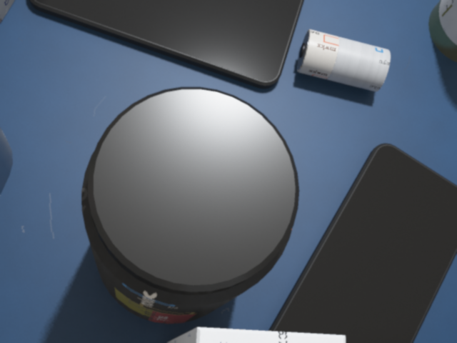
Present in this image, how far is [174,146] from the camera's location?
0.742 feet

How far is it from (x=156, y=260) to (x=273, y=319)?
0.499 ft

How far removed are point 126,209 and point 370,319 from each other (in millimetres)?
185

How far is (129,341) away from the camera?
33.4cm

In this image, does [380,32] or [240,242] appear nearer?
[240,242]

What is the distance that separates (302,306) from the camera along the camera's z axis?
345 mm

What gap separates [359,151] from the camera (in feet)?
1.264

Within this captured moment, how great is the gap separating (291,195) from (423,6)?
0.251m

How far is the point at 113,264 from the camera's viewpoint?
22.9 centimetres

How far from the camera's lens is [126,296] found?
26.7 centimetres

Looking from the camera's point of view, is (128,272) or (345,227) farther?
(345,227)

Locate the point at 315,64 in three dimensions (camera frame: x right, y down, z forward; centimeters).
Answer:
(5.1, -6.2, 37.5)

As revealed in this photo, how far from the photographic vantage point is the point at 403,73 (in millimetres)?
405

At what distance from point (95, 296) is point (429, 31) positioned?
0.267 metres

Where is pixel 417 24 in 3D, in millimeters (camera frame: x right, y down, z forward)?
(123, -96, 417)

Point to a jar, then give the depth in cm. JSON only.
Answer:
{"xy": [188, 202], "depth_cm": 22.1}

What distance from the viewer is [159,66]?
0.381 m

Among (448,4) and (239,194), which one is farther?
(448,4)
